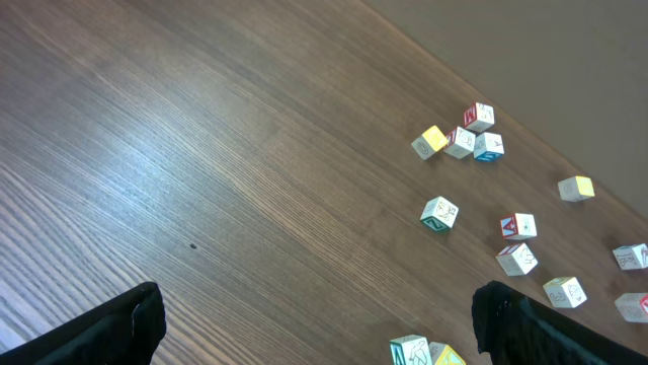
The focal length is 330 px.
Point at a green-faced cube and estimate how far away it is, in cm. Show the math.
Position in the image: (441, 211)
Edges: (425, 207), (454, 221)
Span in pixels = sqrt((454 - 425)**2 + (221 - 207)**2) = 32 px
True span ~ 3.8 cm
Distance = focal length * true span / span in pixels = 330 * 3.8 / 32 = 39.2 cm
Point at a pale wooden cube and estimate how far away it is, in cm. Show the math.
Position in the image: (631, 303)
Edges: (631, 293), (631, 321)
Span in pixels = 321 - 293 = 28 px
True span ~ 3.9 cm
Distance = focal length * true span / span in pixels = 330 * 3.9 / 28 = 46.0 cm
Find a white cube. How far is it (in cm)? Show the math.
Position in the image: (563, 289)
Edges: (550, 300), (579, 286)
Span in pixels = sqrt((579 - 550)**2 + (300 - 286)**2) = 32 px
True span ~ 3.9 cm
Distance = focal length * true span / span in pixels = 330 * 3.9 / 32 = 40.2 cm
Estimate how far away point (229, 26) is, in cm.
44.9
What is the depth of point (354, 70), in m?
0.48
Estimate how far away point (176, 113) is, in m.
0.39
